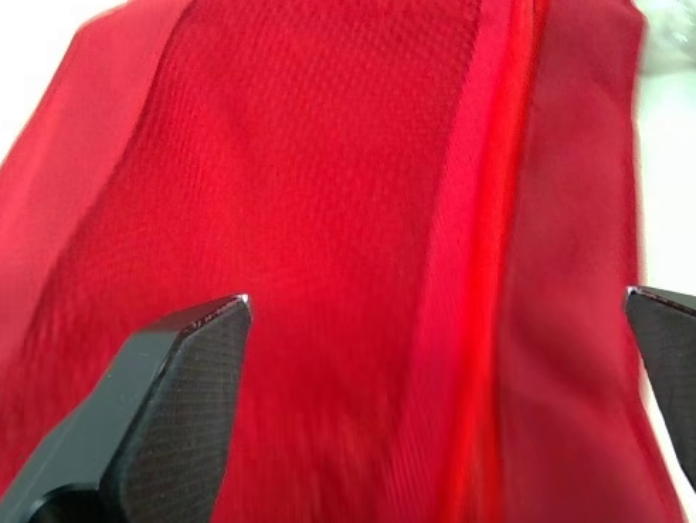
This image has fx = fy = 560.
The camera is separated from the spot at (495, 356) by 11.6 cm.
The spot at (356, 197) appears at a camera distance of 14.5 cm.
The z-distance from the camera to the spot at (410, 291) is 12.7 cm.
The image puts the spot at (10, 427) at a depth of 11.7 cm.
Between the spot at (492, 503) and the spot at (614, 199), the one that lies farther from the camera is the spot at (614, 199).
